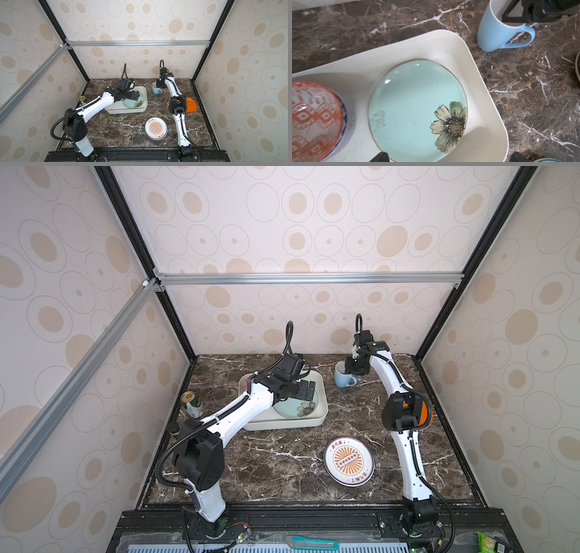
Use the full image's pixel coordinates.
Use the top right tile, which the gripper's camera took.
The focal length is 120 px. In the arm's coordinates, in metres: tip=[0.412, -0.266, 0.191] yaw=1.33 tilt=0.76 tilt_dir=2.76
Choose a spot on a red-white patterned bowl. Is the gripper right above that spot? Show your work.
Red-white patterned bowl: pixel (303, 125)
Spot straight below the gripper: (438, 140)
Offset right in the image ≈ -0.201 m
Offset up in the image ≈ 0.029 m
Image right, in the arm's axes = (cos(yaw), sin(yaw)) = (cos(1.33), sin(1.33)) = (0.238, 0.971)
Image up, in the arm's axes = (-sin(yaw), cos(yaw)) = (-0.971, 0.238)
Move = offset right × image right + offset up × image up = -0.201 × (0.238, 0.971) + 0.029 × (-0.971, 0.238) = (-0.076, -0.188) m
Target = tip + move = (0.412, -0.266) + (-0.076, -0.188) = (0.336, -0.454) m
Length of the move = √((-0.076)² + (-0.188)²) = 0.203 m
Lined up (within 0.02 m)? 0.203 ≥ 0.02, so no
